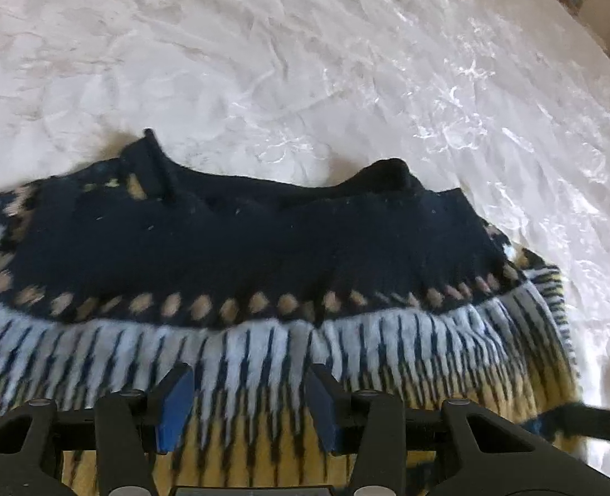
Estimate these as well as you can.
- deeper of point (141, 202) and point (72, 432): Point (141, 202)
